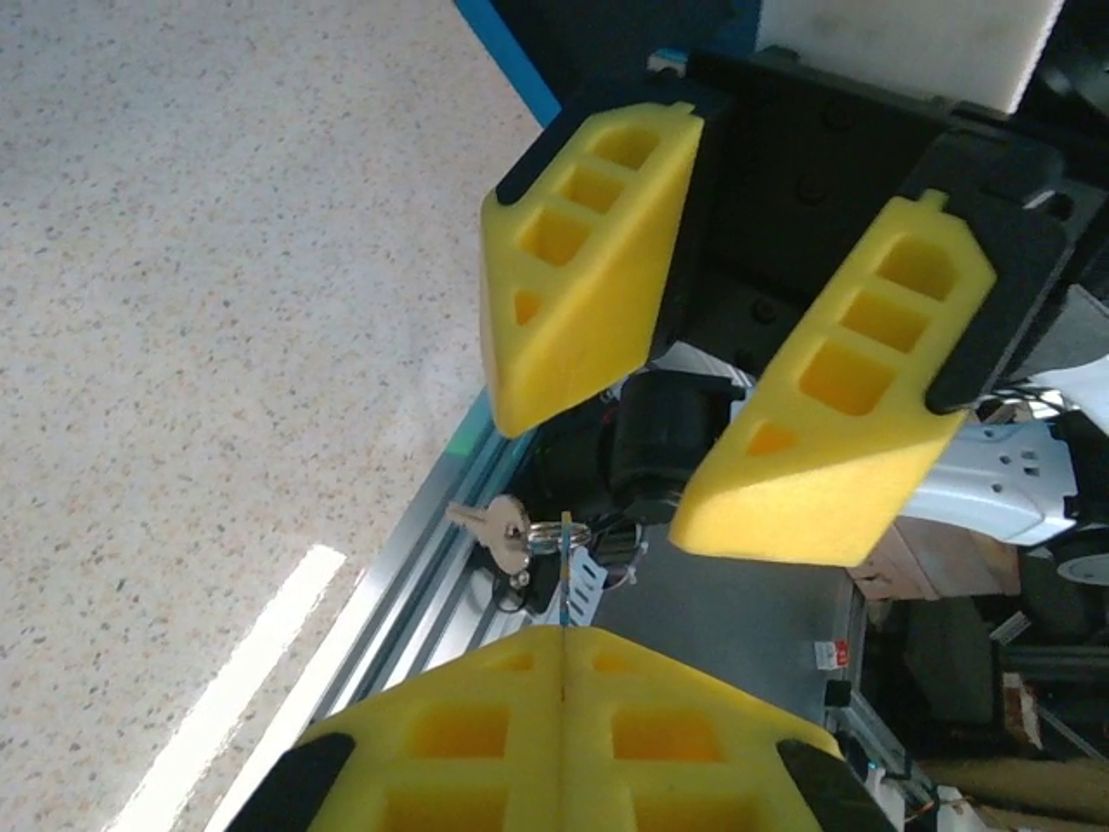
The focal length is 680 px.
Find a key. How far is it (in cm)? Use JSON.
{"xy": [503, 527], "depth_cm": 44.4}
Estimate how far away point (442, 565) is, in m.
0.421
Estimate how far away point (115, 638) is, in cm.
28.9
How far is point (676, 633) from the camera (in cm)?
57.9
